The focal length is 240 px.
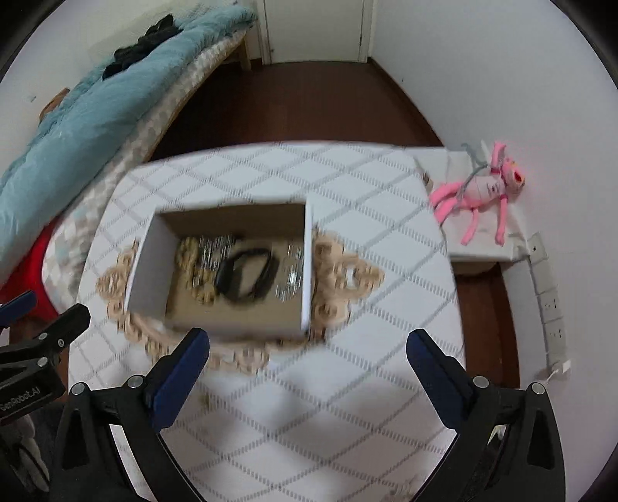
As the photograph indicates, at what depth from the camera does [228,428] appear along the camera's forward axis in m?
0.20

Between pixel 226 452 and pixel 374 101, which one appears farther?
pixel 374 101

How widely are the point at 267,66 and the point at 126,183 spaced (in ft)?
6.28

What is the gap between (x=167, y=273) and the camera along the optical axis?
0.25 metres

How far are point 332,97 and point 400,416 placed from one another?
153.5 cm

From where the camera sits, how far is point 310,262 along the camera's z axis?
194 mm

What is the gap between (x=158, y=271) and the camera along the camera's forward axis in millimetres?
235

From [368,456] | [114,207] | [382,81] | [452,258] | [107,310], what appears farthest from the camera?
[382,81]

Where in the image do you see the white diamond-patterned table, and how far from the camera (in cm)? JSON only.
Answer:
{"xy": [348, 406], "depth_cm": 20.5}

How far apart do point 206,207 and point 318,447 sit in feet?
0.89

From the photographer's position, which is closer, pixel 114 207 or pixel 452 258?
pixel 114 207

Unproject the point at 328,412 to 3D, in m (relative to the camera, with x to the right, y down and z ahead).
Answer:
(0.021, 0.149, 0.204)

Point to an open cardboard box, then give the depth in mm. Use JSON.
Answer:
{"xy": [149, 263], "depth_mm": 217}

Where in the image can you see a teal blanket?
(77, 124)

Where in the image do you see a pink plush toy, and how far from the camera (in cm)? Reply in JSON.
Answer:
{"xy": [483, 189], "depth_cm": 54.5}

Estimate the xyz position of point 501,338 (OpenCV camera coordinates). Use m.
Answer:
(0.681, 0.265, 0.593)

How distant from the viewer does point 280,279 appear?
26.1 centimetres

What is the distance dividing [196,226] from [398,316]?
0.25m

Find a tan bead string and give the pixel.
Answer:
(193, 267)

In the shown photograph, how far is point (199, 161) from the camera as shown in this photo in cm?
35.2

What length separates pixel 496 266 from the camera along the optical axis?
2.116 ft

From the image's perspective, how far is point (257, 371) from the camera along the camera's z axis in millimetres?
222

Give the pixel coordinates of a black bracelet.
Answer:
[247, 276]
